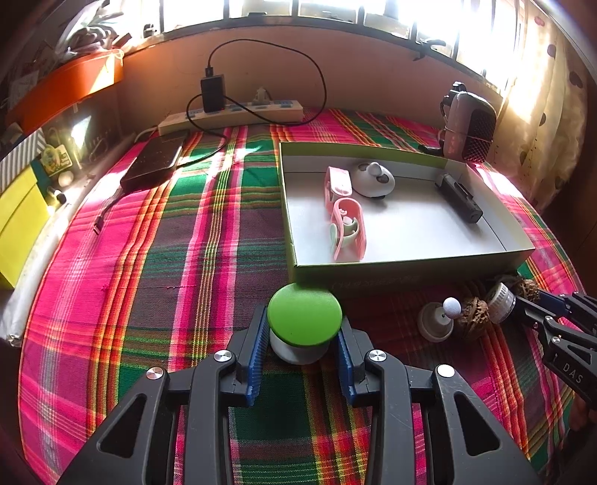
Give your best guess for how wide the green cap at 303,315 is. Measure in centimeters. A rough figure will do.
I'd estimate 3 centimeters.
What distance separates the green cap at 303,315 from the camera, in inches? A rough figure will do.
I'd estimate 4 inches.
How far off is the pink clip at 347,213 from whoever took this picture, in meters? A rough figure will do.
Maybe 0.17 meters.
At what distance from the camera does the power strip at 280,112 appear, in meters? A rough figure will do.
The power strip at 280,112 sits about 0.33 meters away.
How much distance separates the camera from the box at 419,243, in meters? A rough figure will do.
Its depth is about 0.17 meters.
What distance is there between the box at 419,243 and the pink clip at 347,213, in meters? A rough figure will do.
About 0.07 meters apart.
